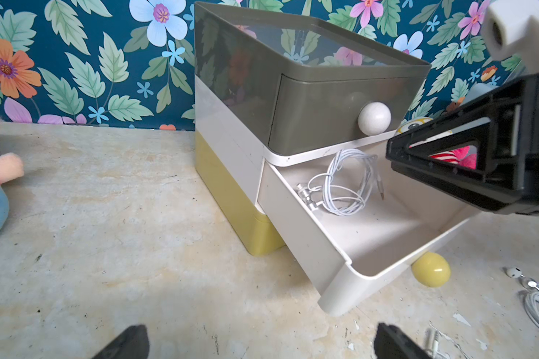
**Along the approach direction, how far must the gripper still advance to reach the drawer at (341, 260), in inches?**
2.8 inches forward.

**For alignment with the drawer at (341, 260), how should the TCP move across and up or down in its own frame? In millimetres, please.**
Shift 53 millimetres right and 25 millimetres down.

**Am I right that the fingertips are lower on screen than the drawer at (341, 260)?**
Yes.

